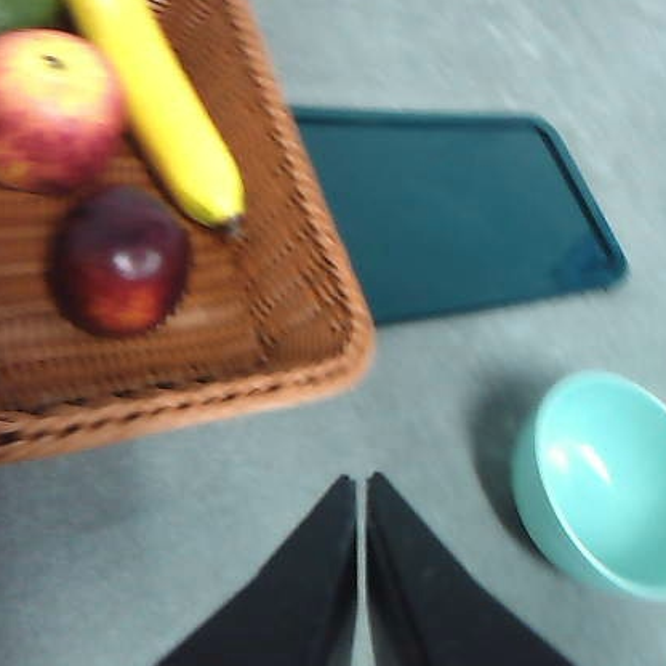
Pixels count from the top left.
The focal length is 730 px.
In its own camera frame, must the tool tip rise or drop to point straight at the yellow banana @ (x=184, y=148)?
Up.

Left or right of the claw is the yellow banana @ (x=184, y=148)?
Left.

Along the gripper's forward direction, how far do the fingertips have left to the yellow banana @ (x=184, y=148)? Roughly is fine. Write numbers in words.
Twenty-seven centimetres.

